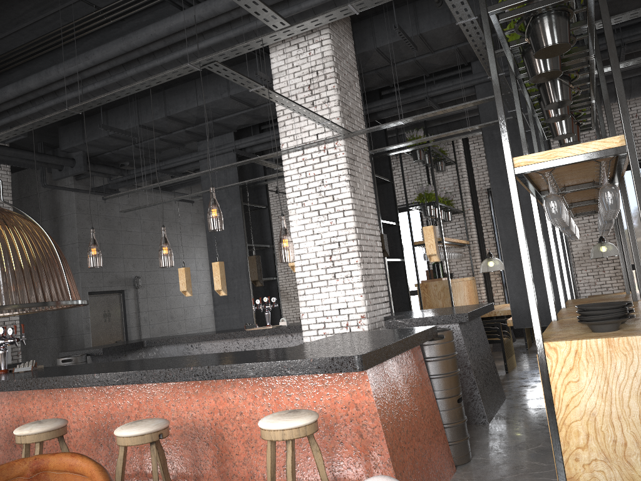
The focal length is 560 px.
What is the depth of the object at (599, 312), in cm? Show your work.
Opposite edges: (579, 314), (628, 309)
True span ~ 26.8 cm
Span in pixels = sqrt((628 - 579)**2 + (314 - 309)**2) = 49 px
Depth = focal length * true span / span in pixels = 560 * 26.8 / 49 = 306.3 cm
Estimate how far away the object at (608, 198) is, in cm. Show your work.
Opposite edges: (607, 181), (607, 220)
True span ~ 25.5 cm
Span in pixels = 220 - 181 = 39 px
Depth = focal length * true span / span in pixels = 560 * 25.5 / 39 = 366.2 cm
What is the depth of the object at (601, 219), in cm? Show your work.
Opposite edges: (599, 205), (599, 231)
True span ~ 20.8 cm
Span in pixels = 231 - 205 = 26 px
Depth = focal length * true span / span in pixels = 560 * 20.8 / 26 = 448.0 cm
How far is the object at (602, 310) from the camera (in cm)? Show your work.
Opposite edges: (577, 312), (627, 308)
True span ~ 27.8 cm
Span in pixels = sqrt((627 - 577)**2 + (312 - 308)**2) = 50 px
Depth = focal length * true span / span in pixels = 560 * 27.8 / 50 = 311.4 cm
